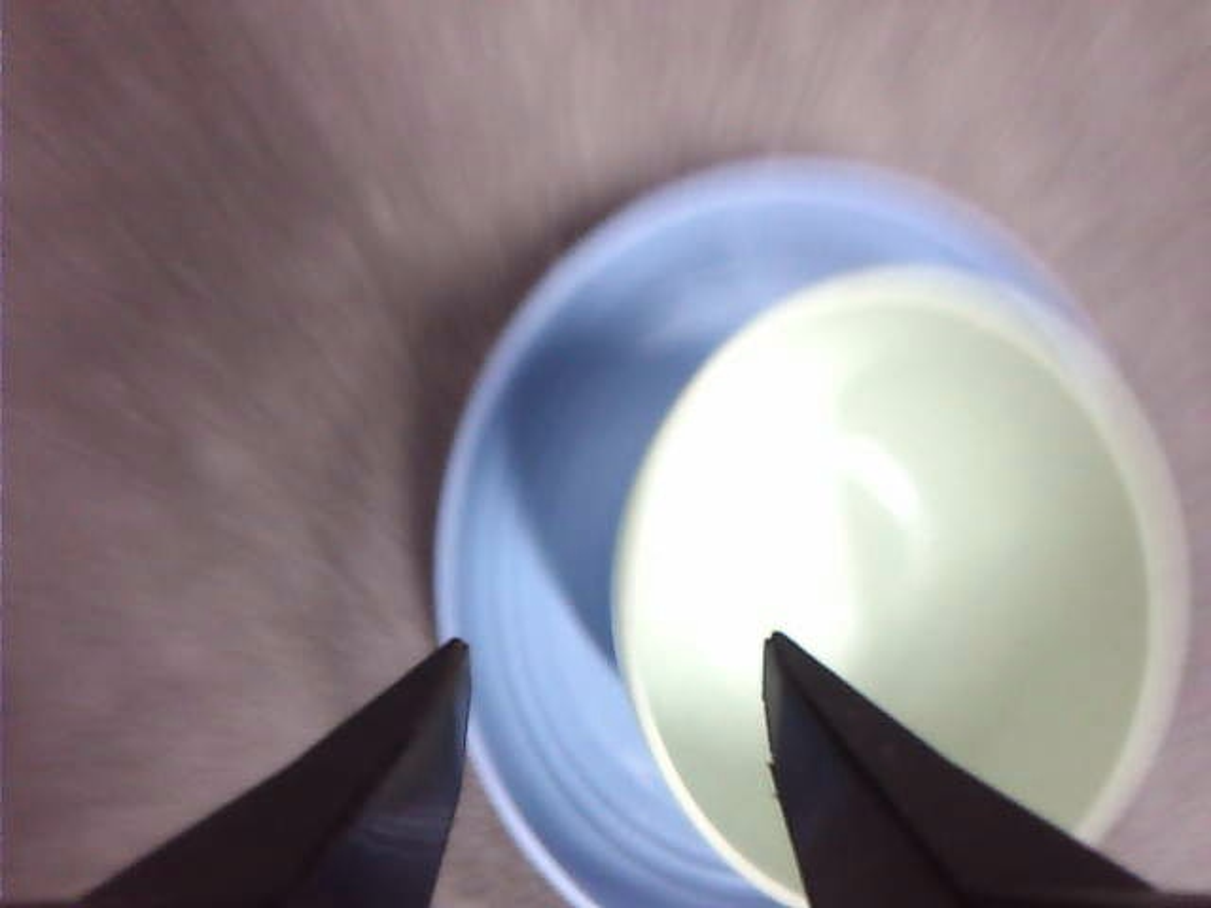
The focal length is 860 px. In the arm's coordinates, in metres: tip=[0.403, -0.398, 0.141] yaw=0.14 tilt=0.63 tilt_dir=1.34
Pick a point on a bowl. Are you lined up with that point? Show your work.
Bowl: pixel (911, 477)
Going straight down, the gripper lands at: (526, 658)
Error right in the image ~ 0.111 m
Error up in the image ~ 0.050 m
Image right, in the arm's axes = (cos(yaw), sin(yaw)) = (cos(0.14), sin(0.14)) = (0.990, 0.140)
Image up, in the arm's axes = (-sin(yaw), cos(yaw)) = (-0.140, 0.990)
Move = error right * image right + error up * image up = 0.111 * (0.990, 0.140) + 0.050 * (-0.140, 0.990) = (0.103, 0.065) m
New position = tip + move = (0.403, -0.398) + (0.103, 0.065) = (0.506, -0.333) m
Length of the move = sqrt(0.103**2 + 0.065**2) = 0.122 m
Lined up (within 0.02 m)? 0.122 >= 0.02, so no
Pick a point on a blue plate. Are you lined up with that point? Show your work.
Blue plate: pixel (615, 330)
Going straight down, the gripper lands at: (526, 658)
Error right in the image ~ 0.021 m
Error up in the image ~ 0.084 m
Image right, in the arm's axes = (cos(yaw), sin(yaw)) = (cos(0.14), sin(0.14)) = (0.990, 0.140)
Image up, in the arm's axes = (-sin(yaw), cos(yaw)) = (-0.140, 0.990)
Move = error right * image right + error up * image up = 0.021 * (0.990, 0.140) + 0.084 * (-0.140, 0.990) = (0.009, 0.086) m
New position = tip + move = (0.403, -0.398) + (0.009, 0.086) = (0.412, -0.312) m
Length of the move = sqrt(0.009**2 + 0.086**2) = 0.086 m
Lined up (within 0.02 m)? 0.086 >= 0.02, so no
